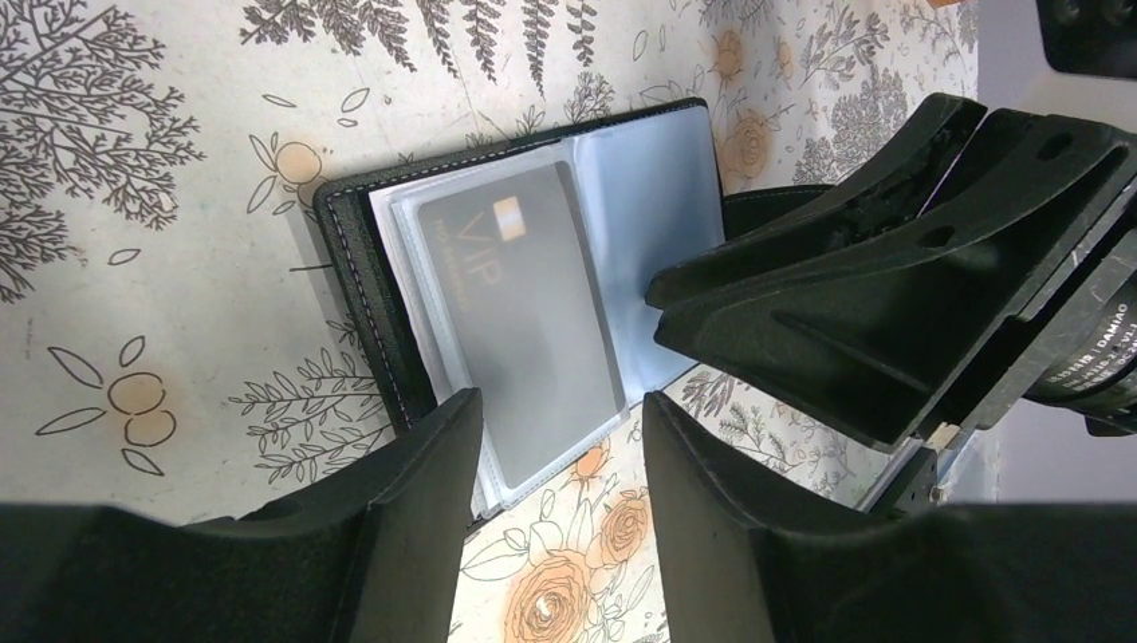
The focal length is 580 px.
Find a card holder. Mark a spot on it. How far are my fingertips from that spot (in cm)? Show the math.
Where the fingertips would meet: at (563, 400), depth ≈ 14.9 cm
Card holder: at (629, 164), depth ≈ 19.1 cm
Ahead = object depth − fingertip depth = 19.1 − 14.9 = 4.2 cm
Right of the fingertips ≈ 2.1 cm
Down from the fingertips ≈ -7.3 cm
Straight-line distance = √(ahead² + right² + down²) = √(4.2² + 2.1² + (-7.3)²) = 8.7 cm
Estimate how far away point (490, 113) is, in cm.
16.8
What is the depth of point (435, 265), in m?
0.15
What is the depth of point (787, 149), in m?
0.28
